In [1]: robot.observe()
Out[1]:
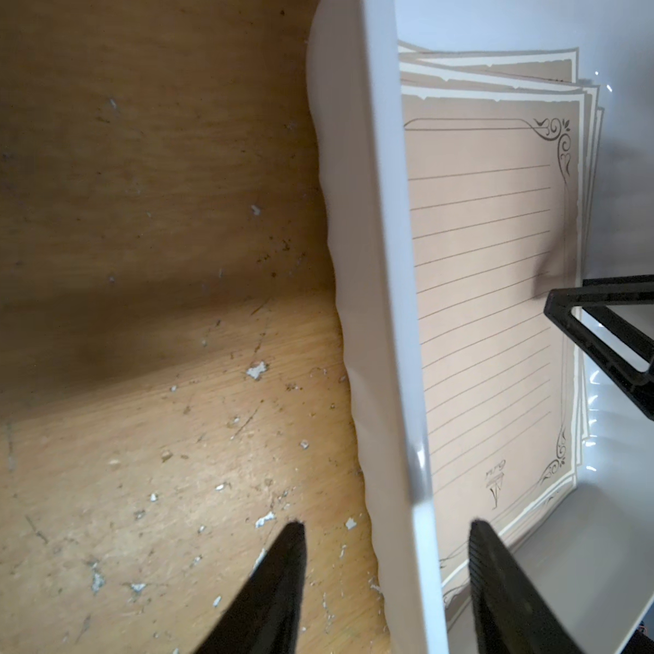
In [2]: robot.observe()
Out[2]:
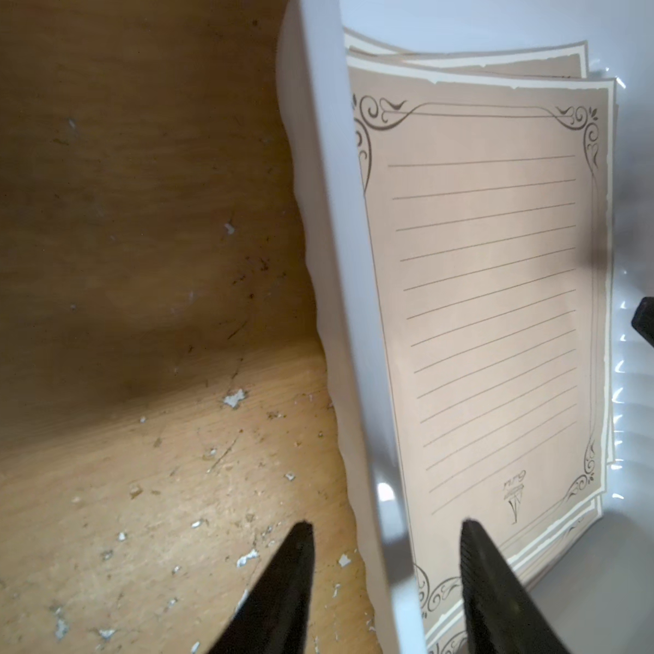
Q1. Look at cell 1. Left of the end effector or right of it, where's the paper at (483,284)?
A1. Right

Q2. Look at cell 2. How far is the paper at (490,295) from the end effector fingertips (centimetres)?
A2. About 12.4 centimetres

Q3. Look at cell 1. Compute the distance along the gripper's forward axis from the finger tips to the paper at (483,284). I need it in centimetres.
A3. About 12.6 centimetres

